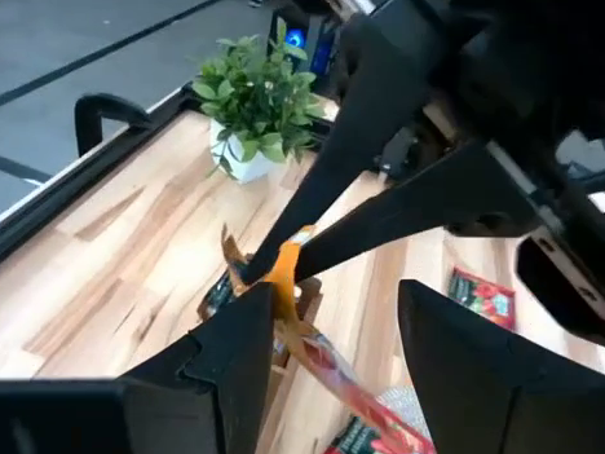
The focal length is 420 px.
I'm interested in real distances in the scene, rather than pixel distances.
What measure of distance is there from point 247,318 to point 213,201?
0.424 meters

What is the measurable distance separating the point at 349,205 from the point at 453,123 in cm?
42.1

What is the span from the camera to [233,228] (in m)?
0.466

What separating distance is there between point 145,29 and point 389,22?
3.312 m

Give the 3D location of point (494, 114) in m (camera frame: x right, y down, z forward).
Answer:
(0.053, -0.031, 0.116)

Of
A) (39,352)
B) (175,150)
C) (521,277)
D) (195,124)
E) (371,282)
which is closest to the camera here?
(521,277)

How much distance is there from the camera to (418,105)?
10.8 centimetres

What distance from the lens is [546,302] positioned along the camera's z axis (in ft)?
0.497

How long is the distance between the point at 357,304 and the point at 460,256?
17.2 centimetres

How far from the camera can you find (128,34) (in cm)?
280.4

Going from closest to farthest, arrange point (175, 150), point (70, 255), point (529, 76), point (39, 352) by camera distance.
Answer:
point (529, 76)
point (39, 352)
point (70, 255)
point (175, 150)

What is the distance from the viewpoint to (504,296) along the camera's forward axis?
470mm

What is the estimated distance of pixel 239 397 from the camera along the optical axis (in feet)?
0.232

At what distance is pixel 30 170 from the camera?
165.3 cm

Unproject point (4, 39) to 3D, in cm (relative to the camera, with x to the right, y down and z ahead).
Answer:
(-171.0, -107.6, 238.4)

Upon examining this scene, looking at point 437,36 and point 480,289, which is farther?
point 480,289

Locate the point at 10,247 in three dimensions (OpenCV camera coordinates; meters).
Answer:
(-0.265, 0.019, 0.377)

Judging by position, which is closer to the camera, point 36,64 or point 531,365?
point 531,365

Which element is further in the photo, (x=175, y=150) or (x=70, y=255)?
(x=175, y=150)

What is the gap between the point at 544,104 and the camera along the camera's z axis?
0.109m

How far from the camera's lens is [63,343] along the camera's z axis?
32.8 cm

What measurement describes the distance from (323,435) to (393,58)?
0.293 meters

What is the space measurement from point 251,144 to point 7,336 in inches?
10.65
